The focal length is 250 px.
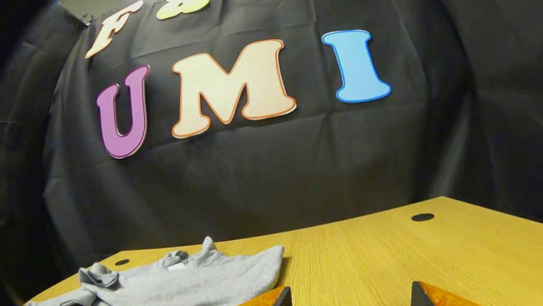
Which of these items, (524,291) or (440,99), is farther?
(440,99)

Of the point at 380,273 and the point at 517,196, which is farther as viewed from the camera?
the point at 517,196

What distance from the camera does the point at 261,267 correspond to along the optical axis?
1.343 feet

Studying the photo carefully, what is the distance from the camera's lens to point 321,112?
2.297 ft

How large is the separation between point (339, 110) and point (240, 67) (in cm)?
34.8

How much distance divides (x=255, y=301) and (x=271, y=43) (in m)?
0.794

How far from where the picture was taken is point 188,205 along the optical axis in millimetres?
716

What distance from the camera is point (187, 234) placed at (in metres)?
0.716

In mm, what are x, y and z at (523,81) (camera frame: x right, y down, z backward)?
(734, -304, -429)

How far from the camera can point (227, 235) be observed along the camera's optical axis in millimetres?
702

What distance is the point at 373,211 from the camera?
664 millimetres

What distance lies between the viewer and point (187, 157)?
0.719 metres

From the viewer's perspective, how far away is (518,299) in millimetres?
110

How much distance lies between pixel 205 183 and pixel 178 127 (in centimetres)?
21.1

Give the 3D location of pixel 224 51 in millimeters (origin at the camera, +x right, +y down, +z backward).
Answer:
(-181, -376, -748)

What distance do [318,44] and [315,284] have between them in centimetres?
75.3

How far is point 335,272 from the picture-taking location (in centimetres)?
33.2

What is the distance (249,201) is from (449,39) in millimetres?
989

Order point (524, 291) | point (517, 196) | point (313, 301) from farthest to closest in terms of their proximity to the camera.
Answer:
point (517, 196) → point (313, 301) → point (524, 291)

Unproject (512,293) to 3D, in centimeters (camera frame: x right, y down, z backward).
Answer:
(25.1, 17.4, -12.4)

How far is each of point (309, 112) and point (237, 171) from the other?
28.1 centimetres

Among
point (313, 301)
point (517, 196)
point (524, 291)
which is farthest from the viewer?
point (517, 196)

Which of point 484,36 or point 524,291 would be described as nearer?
point 524,291
